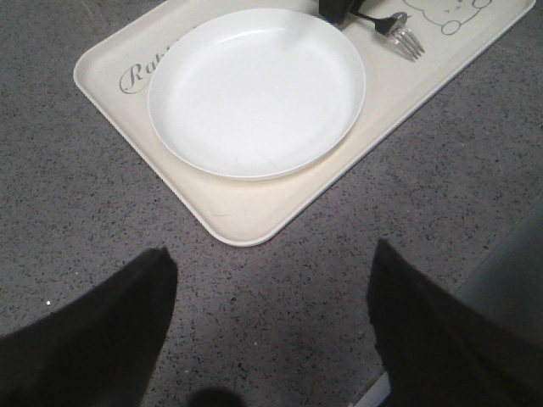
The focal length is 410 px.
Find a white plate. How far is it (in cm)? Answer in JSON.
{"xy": [259, 91], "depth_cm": 37.0}
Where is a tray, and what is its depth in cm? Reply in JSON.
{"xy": [242, 212], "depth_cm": 31.6}
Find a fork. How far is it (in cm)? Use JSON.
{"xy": [393, 27], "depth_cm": 37.5}
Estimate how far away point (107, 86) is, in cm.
39.3
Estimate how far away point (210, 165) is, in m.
0.334
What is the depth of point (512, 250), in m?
0.283
